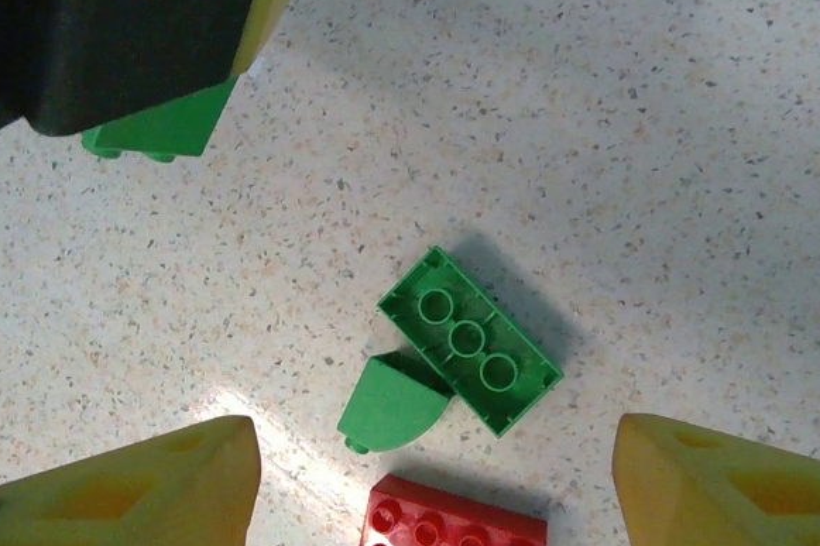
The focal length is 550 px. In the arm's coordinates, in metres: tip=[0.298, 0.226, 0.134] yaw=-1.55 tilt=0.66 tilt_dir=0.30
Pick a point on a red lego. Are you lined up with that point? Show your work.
Red lego: at (453, 532)
Spot straight below the gripper: (498, 387)
Error right in the image ≈ -0.017 m
Error up in the image ≈ -0.050 m
Image right, in the arm's axes = (cos(yaw), sin(yaw)) = (cos(-1.55), sin(-1.55)) = (0.021, -1.000)
Image up, in the arm's axes = (-sin(yaw), cos(yaw)) = (1.000, 0.021)
Move = error right × image right + error up × image up = -0.017 × (0.021, -1.000) + (-0.050) × (1.000, 0.021) = (-0.050, 0.016) m
Goal = tip + move = (0.298, 0.226) + (-0.050, 0.016) = (0.248, 0.242) m
Distance to move = √((-0.050)² + 0.016²) = 0.052 m
Lined up (within 0.02 m)? 0.052 ≥ 0.02, so no
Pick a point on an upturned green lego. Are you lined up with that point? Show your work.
Upturned green lego: at (470, 340)
Spot straight below the gripper: (498, 387)
Error right in the image ≈ -0.011 m
Error up in the image ≈ 0.016 m
Image right, in the arm's axes = (cos(yaw), sin(yaw)) = (cos(-1.55), sin(-1.55)) = (0.021, -1.000)
Image up, in the arm's axes = (-sin(yaw), cos(yaw)) = (1.000, 0.021)
Move = error right × image right + error up × image up = -0.011 × (0.021, -1.000) + 0.016 × (1.000, 0.021) = (0.016, 0.011) m
Goal = tip + move = (0.298, 0.226) + (0.016, 0.011) = (0.314, 0.237) m
Distance to move = √(0.016² + 0.011²) = 0.019 m
Lined up (within 0.02 m)? 0.019 < 0.02, so yes
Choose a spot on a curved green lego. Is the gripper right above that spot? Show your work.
Curved green lego: at (391, 402)
Spot straight below the gripper: (498, 387)
Error right in the image ≈ -0.035 m
Error up in the image ≈ -0.004 m
Image right, in the arm's axes = (cos(yaw), sin(yaw)) = (cos(-1.55), sin(-1.55)) = (0.021, -1.000)
Image up, in the arm's axes = (-sin(yaw), cos(yaw)) = (1.000, 0.021)
Move = error right × image right + error up × image up = -0.035 × (0.021, -1.000) + (-0.004) × (1.000, 0.021) = (-0.005, 0.035) m
Goal = tip + move = (0.298, 0.226) + (-0.005, 0.035) = (0.293, 0.261) m
Distance to move = √((-0.005)² + 0.035²) = 0.035 m
Lined up (within 0.02 m)? 0.035 ≥ 0.02, so no
